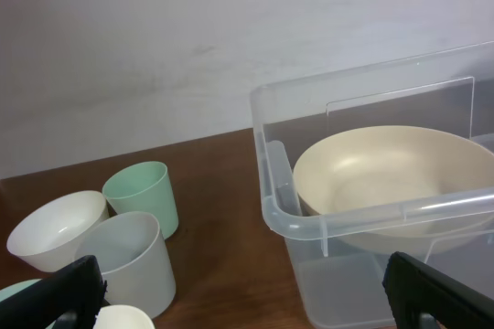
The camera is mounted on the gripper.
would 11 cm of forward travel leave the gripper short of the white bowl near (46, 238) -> yep
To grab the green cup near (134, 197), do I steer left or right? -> left
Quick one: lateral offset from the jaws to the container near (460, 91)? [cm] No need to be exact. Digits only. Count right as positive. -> +28
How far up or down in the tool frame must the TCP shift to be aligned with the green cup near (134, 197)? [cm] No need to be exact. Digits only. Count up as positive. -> -10
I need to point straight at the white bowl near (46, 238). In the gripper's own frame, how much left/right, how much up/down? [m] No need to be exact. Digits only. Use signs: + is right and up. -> [-0.27, -0.19]
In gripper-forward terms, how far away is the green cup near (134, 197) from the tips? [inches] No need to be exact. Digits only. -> 8
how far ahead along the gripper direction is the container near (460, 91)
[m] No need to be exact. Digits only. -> 0.32
